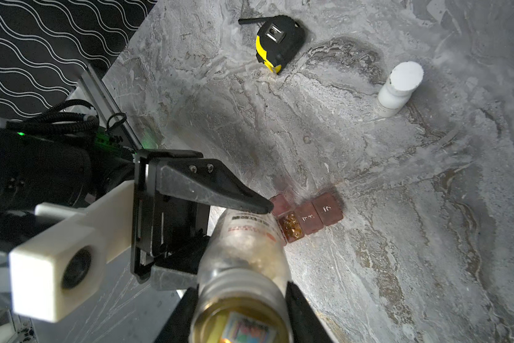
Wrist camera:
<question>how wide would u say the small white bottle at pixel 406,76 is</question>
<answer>3.4 centimetres</answer>
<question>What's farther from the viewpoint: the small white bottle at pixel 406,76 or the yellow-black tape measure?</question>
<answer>the yellow-black tape measure</answer>
